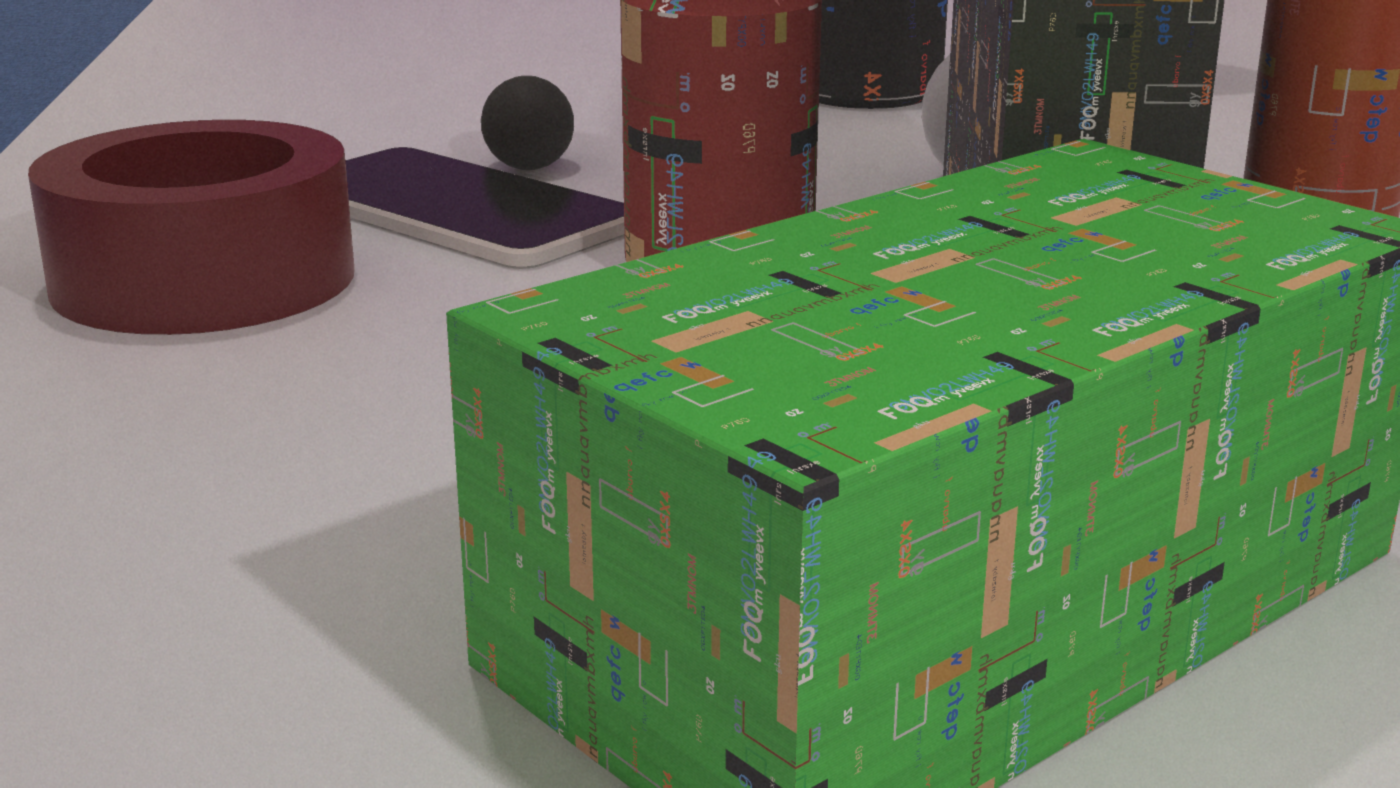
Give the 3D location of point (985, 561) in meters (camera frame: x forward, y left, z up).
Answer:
(0.330, -0.055, -0.032)

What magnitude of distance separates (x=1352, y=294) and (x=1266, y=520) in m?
0.056

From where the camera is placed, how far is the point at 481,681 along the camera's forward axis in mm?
397

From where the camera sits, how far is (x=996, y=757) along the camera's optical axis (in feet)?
1.164

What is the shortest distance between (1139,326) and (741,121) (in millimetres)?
268

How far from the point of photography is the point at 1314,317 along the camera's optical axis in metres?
0.385

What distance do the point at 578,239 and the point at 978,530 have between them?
1.229ft

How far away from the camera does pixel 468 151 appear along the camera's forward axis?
0.815m

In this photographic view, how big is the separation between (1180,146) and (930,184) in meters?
0.104

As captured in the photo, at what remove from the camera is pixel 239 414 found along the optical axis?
53.5 cm

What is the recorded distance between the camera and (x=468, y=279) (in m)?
0.650

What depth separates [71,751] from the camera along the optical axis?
0.372 meters

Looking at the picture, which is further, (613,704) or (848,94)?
(848,94)

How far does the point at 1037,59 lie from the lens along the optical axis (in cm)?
50.2

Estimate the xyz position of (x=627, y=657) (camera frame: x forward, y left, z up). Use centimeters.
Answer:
(34.6, 1.5, -5.4)

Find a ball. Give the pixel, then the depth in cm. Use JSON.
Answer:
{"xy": [527, 122], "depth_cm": 75.9}

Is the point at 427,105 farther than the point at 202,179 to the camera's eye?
Yes

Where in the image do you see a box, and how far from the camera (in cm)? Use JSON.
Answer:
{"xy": [923, 468], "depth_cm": 30.8}

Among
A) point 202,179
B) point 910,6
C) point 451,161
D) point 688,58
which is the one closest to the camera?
point 688,58
